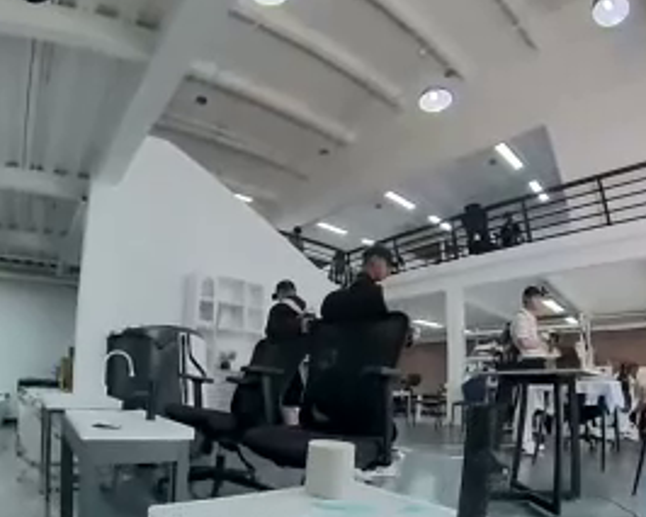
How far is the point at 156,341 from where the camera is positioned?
97.14 inches

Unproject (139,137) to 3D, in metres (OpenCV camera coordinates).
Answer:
(-1.278, -0.967, 2.509)

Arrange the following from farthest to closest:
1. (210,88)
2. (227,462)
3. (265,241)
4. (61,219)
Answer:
(210,88)
(265,241)
(61,219)
(227,462)

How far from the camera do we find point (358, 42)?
22.500 ft

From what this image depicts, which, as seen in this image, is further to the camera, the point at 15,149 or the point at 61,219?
the point at 61,219

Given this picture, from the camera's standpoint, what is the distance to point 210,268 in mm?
4429

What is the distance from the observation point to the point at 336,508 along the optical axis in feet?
1.780

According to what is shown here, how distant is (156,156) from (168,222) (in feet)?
2.913

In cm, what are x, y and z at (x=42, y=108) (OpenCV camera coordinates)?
(-201.3, -131.7, 227.5)

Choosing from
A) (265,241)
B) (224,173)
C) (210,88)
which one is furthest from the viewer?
(224,173)

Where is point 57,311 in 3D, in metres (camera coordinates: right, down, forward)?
(-4.226, 0.717, 4.824)

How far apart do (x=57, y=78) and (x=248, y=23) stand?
15.922 ft

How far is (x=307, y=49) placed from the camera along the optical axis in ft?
22.080

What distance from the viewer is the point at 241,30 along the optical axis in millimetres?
6183

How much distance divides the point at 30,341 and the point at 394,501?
608.9 centimetres

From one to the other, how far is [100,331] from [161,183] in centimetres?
212.5

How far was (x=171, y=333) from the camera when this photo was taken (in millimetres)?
2604

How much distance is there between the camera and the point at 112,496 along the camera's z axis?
1.181m

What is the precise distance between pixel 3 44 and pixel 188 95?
5.540 m

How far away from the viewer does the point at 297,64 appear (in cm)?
712.9

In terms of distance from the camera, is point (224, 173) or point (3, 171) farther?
point (224, 173)

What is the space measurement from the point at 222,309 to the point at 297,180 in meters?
6.621

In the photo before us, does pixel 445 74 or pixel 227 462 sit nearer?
pixel 227 462
